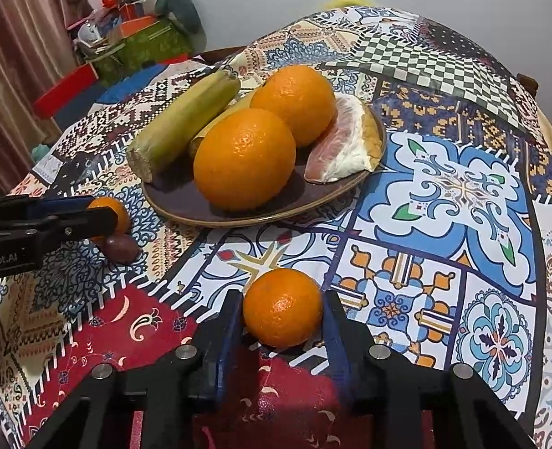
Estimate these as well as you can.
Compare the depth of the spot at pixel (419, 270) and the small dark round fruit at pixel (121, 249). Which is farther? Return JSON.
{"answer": "small dark round fruit at pixel (121, 249)"}

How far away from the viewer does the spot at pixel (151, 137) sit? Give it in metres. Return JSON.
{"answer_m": 0.175}

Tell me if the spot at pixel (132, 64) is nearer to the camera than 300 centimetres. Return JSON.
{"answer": true}

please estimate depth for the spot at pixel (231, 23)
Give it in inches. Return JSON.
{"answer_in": 50.4}

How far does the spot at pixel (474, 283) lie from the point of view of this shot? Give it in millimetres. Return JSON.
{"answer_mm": 116}

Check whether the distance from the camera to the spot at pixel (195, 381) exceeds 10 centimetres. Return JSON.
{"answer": false}

